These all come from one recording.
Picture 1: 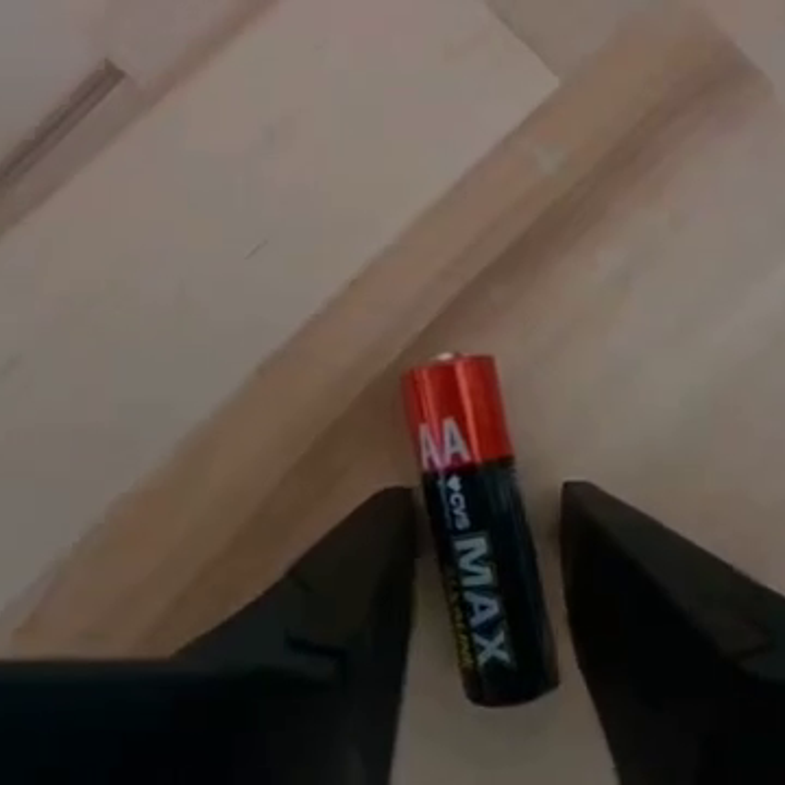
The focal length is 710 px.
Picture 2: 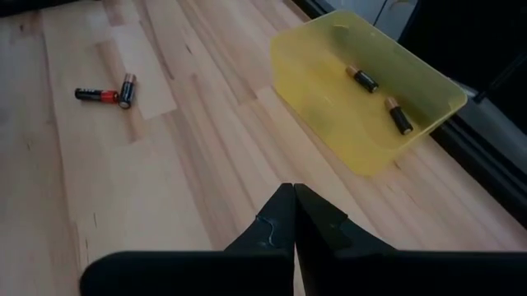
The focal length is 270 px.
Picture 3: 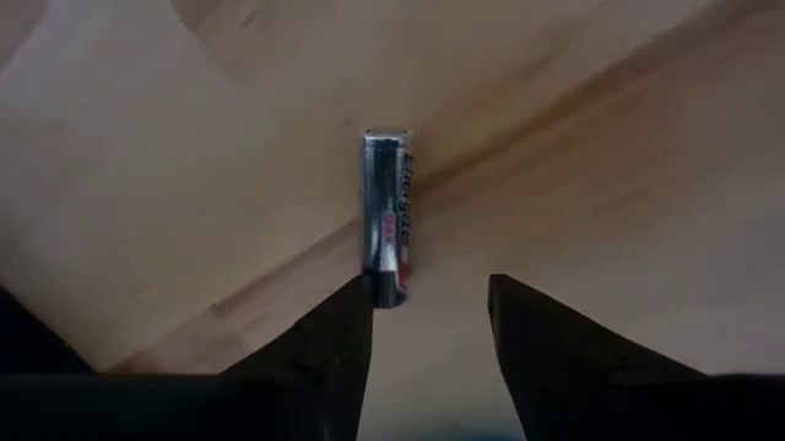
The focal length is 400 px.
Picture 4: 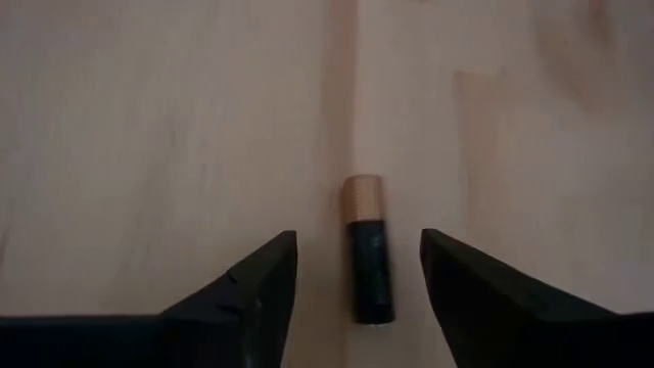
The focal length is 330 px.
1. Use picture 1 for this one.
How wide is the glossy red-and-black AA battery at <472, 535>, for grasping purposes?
approximately 1.3 cm
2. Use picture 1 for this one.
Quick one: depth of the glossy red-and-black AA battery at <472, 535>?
approximately 9.8 cm
